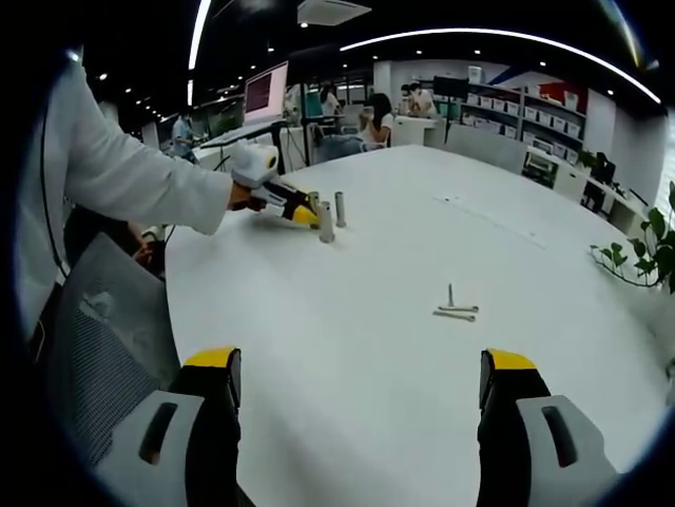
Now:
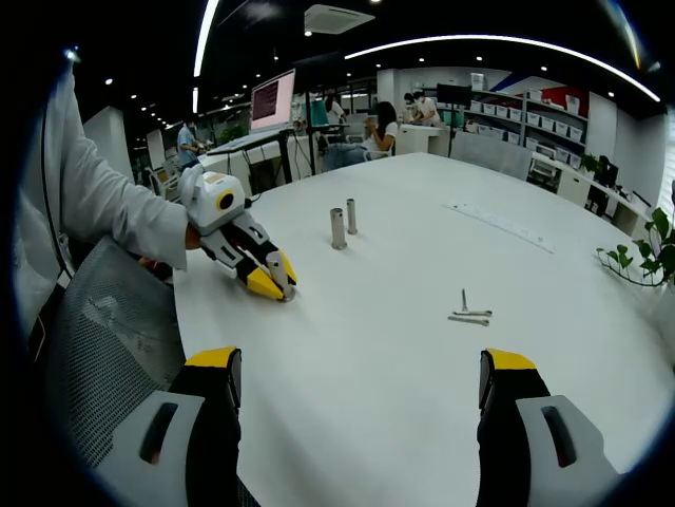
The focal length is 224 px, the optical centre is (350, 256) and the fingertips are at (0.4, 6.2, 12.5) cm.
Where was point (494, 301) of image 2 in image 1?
[482, 297]
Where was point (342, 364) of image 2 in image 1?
[330, 359]
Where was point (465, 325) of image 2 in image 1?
[451, 320]
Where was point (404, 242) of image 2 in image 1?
[393, 235]
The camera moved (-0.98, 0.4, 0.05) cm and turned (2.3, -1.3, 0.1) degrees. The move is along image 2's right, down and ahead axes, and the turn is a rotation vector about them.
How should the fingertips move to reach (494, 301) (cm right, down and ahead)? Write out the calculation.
Same point in image 1: (482, 297)
Lens distortion: too large to triangulate
Depth ≈ 24.5 cm
Right of the camera ≈ 18.7 cm
Down from the camera ≈ 5.9 cm
Offset = (right, down, depth) − fingertips = (18.7, 5.9, 24.5) − (0.4, 6.2, 12.5) = (18.3, -0.3, 12.0) cm
Between the fingers? no
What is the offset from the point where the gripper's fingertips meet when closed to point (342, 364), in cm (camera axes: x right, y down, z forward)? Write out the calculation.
Same point in image 1: (330, 359)
Lens distortion: too large to triangulate
Depth ≈ 19.8 cm
Right of the camera ≈ -0.8 cm
Down from the camera ≈ 10.5 cm
Offset = (right, down, depth) − fingertips = (-0.8, 10.5, 19.8) − (0.4, 6.2, 12.5) = (-1.2, 4.3, 7.3) cm
Between the fingers? no
